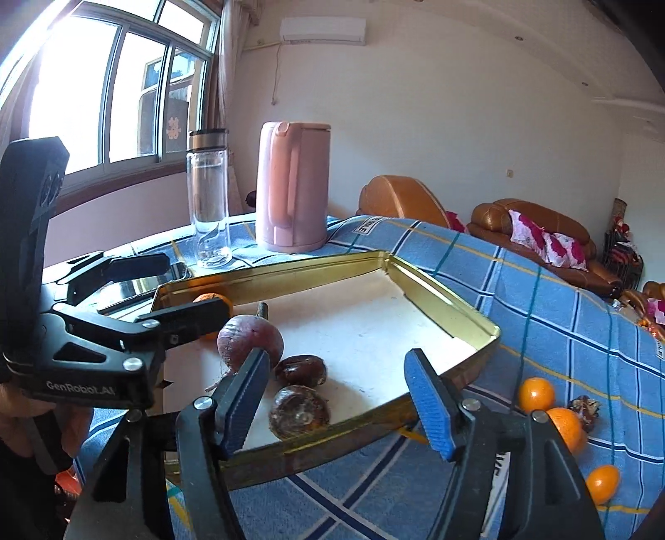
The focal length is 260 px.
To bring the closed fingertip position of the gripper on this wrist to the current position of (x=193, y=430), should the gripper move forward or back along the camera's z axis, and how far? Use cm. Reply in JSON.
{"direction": "back", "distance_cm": 6.9}

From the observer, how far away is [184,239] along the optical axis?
41.1cm

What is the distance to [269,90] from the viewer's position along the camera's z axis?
1.860m

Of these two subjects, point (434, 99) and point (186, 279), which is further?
point (434, 99)

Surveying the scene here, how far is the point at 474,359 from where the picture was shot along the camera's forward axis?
174 mm

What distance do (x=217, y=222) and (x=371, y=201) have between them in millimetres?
1454

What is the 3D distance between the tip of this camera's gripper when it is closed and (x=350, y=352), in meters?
0.105

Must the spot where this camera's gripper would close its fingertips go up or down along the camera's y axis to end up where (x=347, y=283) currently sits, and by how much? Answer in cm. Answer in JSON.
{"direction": "up", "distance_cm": 3.9}

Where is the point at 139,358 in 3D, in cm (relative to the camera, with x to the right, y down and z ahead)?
(-6.9, 2.6, 6.8)

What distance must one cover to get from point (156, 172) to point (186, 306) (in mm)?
1612

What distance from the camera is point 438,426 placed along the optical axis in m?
0.073

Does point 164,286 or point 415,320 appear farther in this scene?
point 415,320

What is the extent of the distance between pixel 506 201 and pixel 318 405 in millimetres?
2892

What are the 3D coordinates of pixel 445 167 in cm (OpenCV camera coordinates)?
(109.1, -117.6, 217.5)

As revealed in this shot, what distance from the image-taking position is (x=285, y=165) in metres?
0.318

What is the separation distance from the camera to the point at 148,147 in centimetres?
116.7

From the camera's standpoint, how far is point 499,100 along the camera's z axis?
171.6 centimetres

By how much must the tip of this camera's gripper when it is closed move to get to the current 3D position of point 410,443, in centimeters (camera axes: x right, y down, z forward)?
(5.3, 7.7, 2.4)

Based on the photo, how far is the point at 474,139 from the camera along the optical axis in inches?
78.33

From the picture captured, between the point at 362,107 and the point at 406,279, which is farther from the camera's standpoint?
the point at 362,107

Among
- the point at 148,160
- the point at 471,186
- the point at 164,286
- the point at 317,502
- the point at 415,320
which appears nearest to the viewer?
the point at 317,502

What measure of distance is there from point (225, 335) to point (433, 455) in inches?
6.80

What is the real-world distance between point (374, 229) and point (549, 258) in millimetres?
2284

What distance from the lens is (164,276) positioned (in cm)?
31.5

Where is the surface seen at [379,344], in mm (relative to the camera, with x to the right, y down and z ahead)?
(43, 57, 242)

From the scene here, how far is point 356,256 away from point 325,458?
0.778 feet

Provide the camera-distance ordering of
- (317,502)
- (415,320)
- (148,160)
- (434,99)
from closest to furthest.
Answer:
(317,502), (415,320), (148,160), (434,99)
